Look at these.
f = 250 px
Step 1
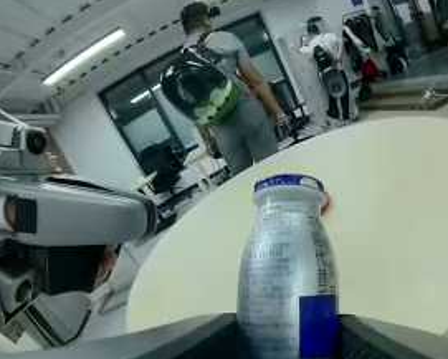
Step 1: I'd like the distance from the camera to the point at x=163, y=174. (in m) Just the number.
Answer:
4.88
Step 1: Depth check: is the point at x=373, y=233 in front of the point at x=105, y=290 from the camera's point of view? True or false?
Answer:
true
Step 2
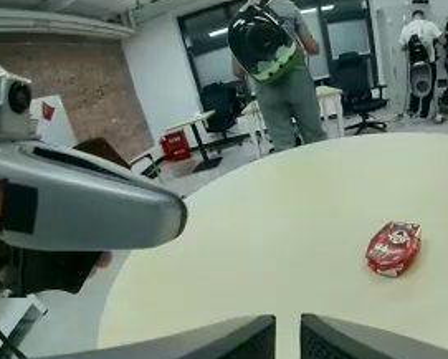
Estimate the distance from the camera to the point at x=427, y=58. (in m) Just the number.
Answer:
2.45
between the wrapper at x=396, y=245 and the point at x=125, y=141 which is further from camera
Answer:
point at x=125, y=141
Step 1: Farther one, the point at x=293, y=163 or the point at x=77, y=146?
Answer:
point at x=77, y=146
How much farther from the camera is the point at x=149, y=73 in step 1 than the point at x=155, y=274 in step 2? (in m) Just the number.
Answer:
4.57
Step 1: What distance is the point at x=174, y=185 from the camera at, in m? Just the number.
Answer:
5.07
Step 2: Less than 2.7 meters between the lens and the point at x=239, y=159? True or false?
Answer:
false
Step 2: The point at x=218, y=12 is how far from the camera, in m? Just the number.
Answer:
4.52
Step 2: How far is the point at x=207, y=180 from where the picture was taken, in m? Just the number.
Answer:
3.30
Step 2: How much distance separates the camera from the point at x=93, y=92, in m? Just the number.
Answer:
4.00
